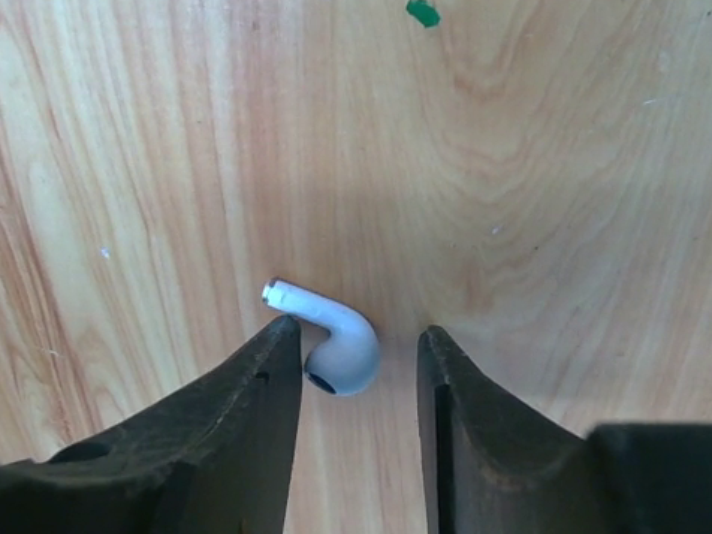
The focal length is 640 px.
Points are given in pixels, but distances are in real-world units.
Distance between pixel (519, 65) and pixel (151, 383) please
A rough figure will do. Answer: 12 centimetres.
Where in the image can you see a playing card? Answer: No playing card in this image.
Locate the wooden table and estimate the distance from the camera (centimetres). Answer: (56, 81), 13 centimetres
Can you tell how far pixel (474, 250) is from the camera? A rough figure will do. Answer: 14 centimetres.
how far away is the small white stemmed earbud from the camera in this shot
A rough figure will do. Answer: 15 centimetres.
